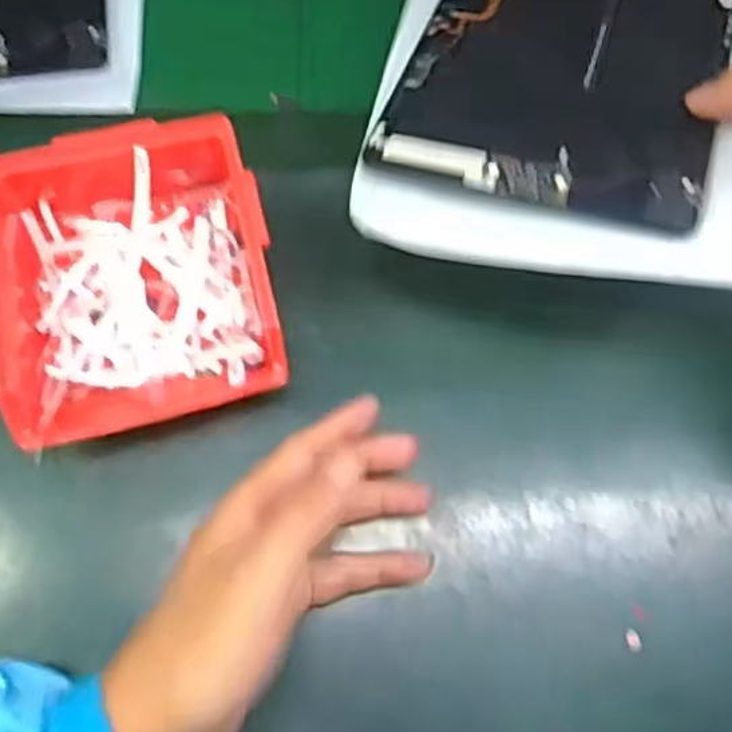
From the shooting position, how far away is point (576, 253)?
357mm

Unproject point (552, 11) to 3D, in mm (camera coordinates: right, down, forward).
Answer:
(100, -191, 421)

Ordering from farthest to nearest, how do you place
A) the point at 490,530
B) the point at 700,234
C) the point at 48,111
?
1. the point at 48,111
2. the point at 490,530
3. the point at 700,234

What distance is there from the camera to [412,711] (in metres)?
0.42

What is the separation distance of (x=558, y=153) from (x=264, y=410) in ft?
0.66

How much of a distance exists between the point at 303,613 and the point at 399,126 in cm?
22.5

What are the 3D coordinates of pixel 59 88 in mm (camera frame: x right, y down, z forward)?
(-180, -166, 489)

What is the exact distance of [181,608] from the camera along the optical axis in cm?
34.1

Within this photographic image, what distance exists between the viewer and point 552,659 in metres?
0.42

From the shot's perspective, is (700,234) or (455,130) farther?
(455,130)

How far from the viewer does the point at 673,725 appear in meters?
0.42

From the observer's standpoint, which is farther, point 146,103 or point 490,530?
point 146,103

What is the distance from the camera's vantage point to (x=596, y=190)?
14.29 inches

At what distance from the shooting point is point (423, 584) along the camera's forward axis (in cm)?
42.5

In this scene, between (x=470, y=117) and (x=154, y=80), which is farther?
(x=154, y=80)

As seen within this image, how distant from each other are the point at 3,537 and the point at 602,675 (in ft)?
0.92

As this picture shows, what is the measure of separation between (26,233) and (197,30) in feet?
0.56

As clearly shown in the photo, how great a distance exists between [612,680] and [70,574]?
0.825 ft

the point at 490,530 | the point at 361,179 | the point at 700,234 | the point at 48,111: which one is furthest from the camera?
the point at 48,111

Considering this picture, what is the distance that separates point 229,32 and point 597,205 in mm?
277

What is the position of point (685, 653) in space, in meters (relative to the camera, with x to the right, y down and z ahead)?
(0.153, 0.130, 0.430)

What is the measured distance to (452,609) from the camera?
42.2 cm

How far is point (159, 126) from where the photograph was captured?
409 mm
